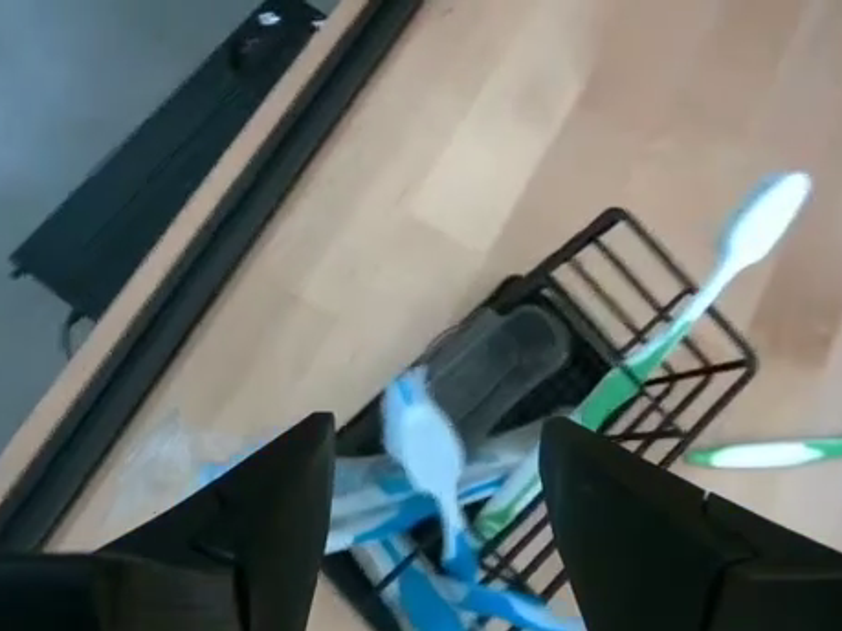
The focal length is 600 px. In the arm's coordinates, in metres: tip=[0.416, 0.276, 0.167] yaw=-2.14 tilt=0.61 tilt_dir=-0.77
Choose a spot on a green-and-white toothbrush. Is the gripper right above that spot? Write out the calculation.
Green-and-white toothbrush: pixel (756, 226)
Spot straight below the gripper: (354, 468)
Offset right in the picture: about 0.114 m
Offset up in the picture: about 0.070 m
Picture right, in the arm's axes = (cos(yaw), sin(yaw)) = (cos(-2.14), sin(-2.14)) = (-0.539, -0.842)
Picture up, in the arm's axes = (-sin(yaw), cos(yaw)) = (0.842, -0.539)
Move = offset right * picture right + offset up * picture up = 0.114 * (-0.539, -0.842) + 0.070 * (0.842, -0.539) = (-0.003, -0.134) m
New position = tip + move = (0.416, 0.276) + (-0.003, -0.134) = (0.413, 0.142) m
Length of the move = sqrt((-0.003)^2 + (-0.134)^2) = 0.134 m
Lined up (within 0.02 m)? 0.134 >= 0.02, so no
